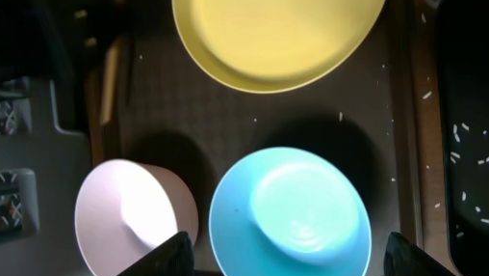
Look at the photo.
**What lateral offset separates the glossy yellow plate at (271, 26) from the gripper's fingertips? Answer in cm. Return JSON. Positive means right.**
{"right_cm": -1.2}

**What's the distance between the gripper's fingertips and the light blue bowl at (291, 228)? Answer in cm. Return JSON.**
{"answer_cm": 17.2}

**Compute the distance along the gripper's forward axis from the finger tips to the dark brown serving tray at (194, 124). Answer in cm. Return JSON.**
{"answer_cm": 20.4}

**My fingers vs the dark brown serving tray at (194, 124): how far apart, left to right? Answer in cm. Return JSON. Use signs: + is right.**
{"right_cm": -8.6}

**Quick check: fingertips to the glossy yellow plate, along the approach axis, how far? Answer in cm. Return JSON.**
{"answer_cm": 20.9}

